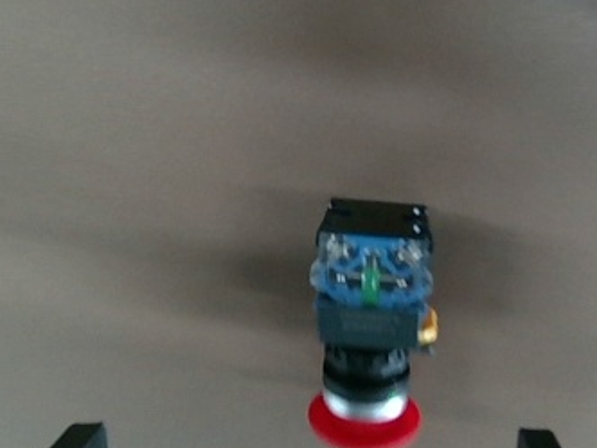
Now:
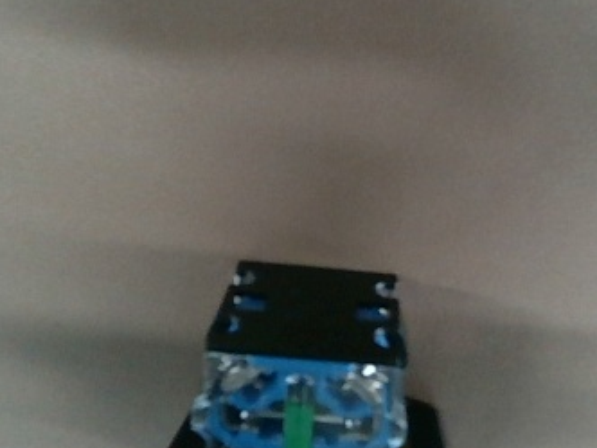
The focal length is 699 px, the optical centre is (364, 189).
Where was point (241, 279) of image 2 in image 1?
[333, 206]
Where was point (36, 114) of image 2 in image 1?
[218, 111]
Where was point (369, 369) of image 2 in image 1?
[411, 245]
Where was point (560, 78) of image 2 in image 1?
[517, 86]
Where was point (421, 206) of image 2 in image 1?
[440, 163]
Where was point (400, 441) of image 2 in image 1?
[429, 291]
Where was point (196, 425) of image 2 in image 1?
[312, 281]
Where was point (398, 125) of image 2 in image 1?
[425, 114]
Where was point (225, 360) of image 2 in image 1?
[330, 238]
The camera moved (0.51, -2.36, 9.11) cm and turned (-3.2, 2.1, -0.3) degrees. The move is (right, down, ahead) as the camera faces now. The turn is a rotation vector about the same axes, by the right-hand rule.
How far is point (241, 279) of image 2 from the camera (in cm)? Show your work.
Same point in image 1: (333, 206)
Lens distortion: small
With the camera's turn undone = (333, 206) rotated by (3.2, -2.1, 0.3) degrees = (307, 167)
Parallax in y = 167 − 279 = -112 px
Pixels from centre = 167 − 189 = -22 px
Depth = (focal length × move down − pixels from centre × move ahead) ÷ parallax = (699 × (-2.36) − (-22) × 9.11) ÷ (-112) = (-1649.64 − (-200.42)) ÷ (-112) = -1449.22 ÷ (-112) = 12.9 cm
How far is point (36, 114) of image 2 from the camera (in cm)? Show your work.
Same point in image 1: (218, 111)
Lens distortion: small
With the camera's turn undone = (218, 111) rotated by (3.2, -2.1, 0.3) degrees = (190, 70)
Parallax in x = 190 − 36 = 154 px
Pixels from centre = 190 − 364 = -174 px
Depth = (focal length × move right − pixels from centre × move ahead) ÷ parallax = (699 × 0.51 − (-174) × 9.11) ÷ 154 = (356.49 − (-1585.14)) ÷ 154 = 1941.63 ÷ 154 = 12.6 cm
